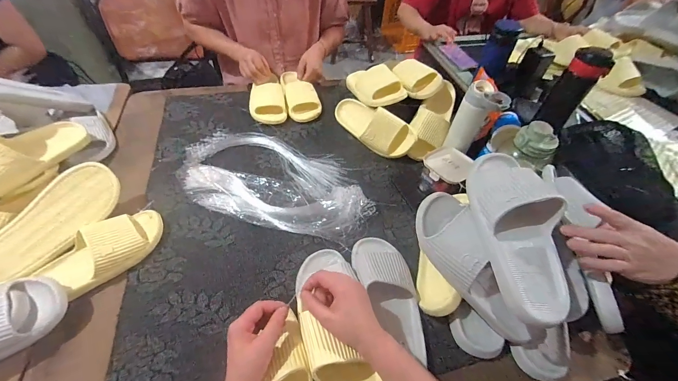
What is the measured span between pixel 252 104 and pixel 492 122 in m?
0.656

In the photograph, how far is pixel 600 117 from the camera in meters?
0.794

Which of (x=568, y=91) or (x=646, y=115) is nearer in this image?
(x=568, y=91)

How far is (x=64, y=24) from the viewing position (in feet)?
5.322

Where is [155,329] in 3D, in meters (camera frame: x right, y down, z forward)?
(-0.302, 0.229, 0.488)

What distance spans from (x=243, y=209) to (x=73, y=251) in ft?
1.011

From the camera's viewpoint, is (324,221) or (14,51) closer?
(324,221)

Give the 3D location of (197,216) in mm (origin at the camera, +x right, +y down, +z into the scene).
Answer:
(-308, 58, 644)

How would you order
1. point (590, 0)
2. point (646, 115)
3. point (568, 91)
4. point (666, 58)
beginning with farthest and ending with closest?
point (590, 0)
point (666, 58)
point (646, 115)
point (568, 91)

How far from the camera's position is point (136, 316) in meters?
0.500

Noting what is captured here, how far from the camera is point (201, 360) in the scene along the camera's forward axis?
0.466m

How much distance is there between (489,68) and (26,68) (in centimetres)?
138.5

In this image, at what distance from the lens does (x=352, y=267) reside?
22.63 inches

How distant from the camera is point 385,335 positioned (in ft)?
1.378

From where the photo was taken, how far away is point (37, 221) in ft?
1.771

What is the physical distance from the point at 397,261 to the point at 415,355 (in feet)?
0.535

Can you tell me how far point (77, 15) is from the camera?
66.97 inches

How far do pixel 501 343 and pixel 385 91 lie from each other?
61.0 cm

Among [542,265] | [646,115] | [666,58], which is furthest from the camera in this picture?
[666,58]

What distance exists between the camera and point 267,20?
0.939 m

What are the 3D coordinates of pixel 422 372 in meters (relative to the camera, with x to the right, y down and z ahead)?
(0.111, 0.243, 0.395)

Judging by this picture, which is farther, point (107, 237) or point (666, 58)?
point (666, 58)

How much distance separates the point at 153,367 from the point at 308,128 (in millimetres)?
647
